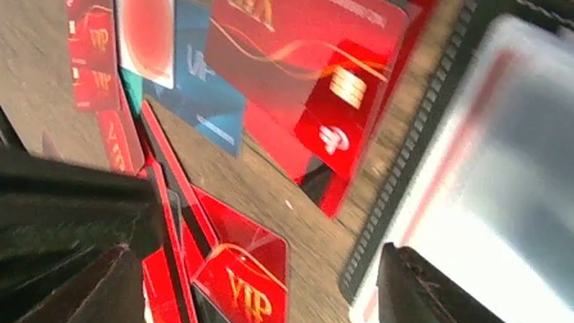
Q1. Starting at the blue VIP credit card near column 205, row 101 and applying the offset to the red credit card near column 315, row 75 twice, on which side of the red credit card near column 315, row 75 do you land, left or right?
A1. Right

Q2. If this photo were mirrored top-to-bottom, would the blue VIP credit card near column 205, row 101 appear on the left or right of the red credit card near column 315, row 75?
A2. Left

